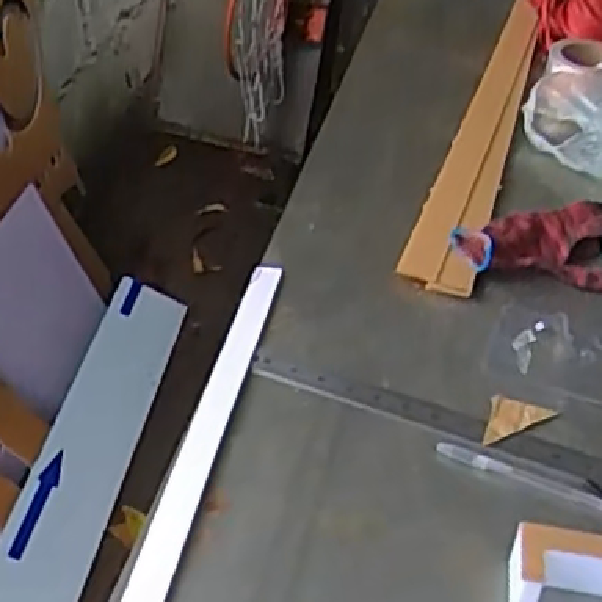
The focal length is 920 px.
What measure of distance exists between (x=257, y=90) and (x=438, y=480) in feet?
5.49

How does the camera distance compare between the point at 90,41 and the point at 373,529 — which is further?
the point at 90,41

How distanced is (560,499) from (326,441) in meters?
0.18

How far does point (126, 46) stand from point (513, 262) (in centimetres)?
158.3

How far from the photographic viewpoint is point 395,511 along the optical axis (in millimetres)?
690

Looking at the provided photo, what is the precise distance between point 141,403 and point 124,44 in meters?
0.97

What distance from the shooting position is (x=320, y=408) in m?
0.77

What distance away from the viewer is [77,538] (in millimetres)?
1519

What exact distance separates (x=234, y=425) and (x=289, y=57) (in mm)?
1855

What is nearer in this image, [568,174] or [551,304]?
[551,304]

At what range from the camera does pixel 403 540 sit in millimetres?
672

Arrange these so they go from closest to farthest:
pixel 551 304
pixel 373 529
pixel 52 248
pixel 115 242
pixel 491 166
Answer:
1. pixel 373 529
2. pixel 551 304
3. pixel 491 166
4. pixel 52 248
5. pixel 115 242

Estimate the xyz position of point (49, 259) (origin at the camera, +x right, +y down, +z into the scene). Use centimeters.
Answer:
(-47.9, -7.9, 175.6)

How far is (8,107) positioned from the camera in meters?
1.69

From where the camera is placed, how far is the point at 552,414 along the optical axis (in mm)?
775

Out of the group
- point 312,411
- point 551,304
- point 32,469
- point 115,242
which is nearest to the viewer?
point 312,411

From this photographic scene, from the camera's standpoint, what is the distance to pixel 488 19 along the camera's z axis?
5.402ft

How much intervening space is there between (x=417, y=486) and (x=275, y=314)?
9.02 inches

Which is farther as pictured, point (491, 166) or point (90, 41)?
point (90, 41)

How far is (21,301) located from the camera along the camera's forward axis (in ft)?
5.40

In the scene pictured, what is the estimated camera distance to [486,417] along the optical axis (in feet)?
2.52

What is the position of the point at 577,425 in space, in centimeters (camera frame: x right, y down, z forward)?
(22.8, 10.3, 76.6)

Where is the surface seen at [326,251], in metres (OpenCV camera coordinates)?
(0.026, -0.050, 0.935)
